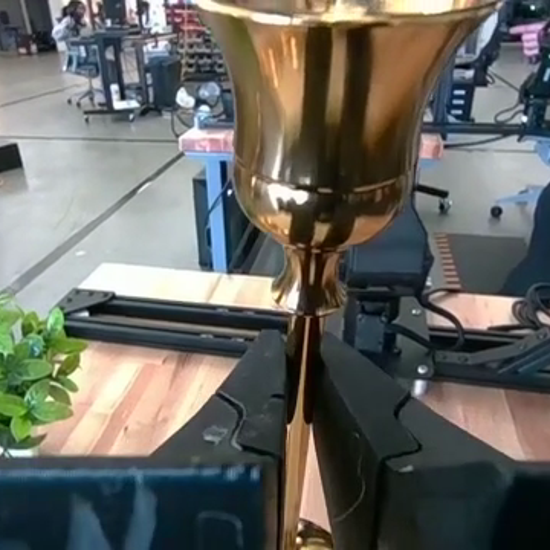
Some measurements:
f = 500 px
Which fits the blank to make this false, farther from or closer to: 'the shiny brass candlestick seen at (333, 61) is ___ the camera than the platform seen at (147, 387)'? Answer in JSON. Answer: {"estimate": "farther from"}
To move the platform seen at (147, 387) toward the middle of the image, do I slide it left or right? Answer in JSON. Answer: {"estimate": "right"}
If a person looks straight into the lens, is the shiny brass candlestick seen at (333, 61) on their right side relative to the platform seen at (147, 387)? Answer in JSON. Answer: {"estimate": "no"}
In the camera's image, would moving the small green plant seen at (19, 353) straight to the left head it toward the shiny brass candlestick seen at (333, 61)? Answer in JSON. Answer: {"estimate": "no"}
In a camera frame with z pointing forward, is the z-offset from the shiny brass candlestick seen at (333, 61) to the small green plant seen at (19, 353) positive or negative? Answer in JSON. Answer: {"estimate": "positive"}
